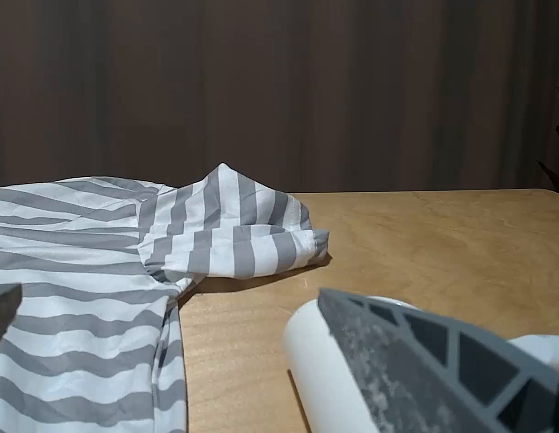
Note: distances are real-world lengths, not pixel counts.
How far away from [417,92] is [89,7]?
762 millimetres

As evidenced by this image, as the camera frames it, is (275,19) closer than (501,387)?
No

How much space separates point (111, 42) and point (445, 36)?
2.446ft

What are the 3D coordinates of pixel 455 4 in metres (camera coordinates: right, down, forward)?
(0.402, -0.456, 0.980)

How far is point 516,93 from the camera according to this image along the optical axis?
3.542 ft

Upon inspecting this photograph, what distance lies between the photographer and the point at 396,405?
8.7 cm

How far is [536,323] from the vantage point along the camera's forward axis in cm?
29.3

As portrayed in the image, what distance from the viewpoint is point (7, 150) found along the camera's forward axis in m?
0.94

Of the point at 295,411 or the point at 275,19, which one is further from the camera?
the point at 275,19

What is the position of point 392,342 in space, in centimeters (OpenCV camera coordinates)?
(2.1, 2.3, 8.8)

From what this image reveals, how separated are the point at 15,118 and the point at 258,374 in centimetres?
95.5

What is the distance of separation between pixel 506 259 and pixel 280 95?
72.8 cm

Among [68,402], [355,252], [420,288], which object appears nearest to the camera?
[68,402]

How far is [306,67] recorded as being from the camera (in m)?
0.99

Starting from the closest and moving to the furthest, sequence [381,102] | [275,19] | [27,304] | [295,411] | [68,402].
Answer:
[68,402] < [295,411] < [27,304] < [275,19] < [381,102]

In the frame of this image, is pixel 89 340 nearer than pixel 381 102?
Yes

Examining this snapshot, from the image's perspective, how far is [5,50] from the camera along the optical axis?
0.85 meters

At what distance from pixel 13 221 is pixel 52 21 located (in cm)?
73.1

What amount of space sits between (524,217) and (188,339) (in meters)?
0.36

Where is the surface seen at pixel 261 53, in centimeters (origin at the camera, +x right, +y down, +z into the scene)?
(-2.8, -35.9, 96.9)

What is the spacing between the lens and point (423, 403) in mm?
80

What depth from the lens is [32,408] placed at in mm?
180

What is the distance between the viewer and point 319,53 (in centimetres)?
98.0
